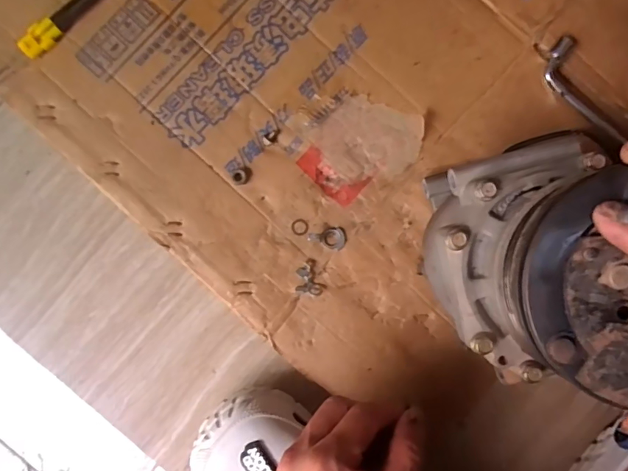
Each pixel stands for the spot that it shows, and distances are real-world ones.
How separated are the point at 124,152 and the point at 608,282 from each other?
351mm

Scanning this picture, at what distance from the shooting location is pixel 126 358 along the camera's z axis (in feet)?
1.30

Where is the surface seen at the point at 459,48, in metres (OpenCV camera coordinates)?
(0.120, -0.154, 0.380)

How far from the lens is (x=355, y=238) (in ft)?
1.27

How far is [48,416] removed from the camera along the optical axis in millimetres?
472

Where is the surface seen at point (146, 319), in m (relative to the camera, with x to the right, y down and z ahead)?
(-0.145, 0.073, 0.403)

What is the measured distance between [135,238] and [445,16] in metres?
0.32

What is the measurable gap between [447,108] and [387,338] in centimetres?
19.7

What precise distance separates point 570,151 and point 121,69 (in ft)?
1.13

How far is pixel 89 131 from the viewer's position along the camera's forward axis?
38.4 centimetres

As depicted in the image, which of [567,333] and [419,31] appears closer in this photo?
[567,333]

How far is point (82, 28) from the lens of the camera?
38.2 cm

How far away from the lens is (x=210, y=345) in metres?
0.40

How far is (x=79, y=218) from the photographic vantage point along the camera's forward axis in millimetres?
402

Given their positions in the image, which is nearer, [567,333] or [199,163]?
[567,333]

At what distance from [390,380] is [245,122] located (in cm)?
24.7

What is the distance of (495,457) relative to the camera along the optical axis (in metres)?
0.40

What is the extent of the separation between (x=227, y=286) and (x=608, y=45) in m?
0.37

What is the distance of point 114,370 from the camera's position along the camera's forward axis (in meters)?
0.40

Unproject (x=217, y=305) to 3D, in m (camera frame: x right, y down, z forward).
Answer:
(-0.082, 0.059, 0.393)
